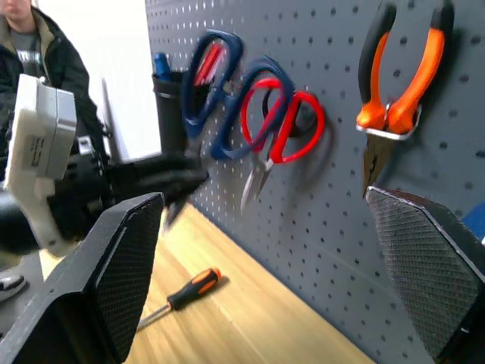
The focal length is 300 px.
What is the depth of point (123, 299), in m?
0.069
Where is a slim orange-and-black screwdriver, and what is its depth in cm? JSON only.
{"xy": [186, 292], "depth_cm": 42.2}
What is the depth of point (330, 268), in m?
0.382
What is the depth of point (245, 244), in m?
0.546
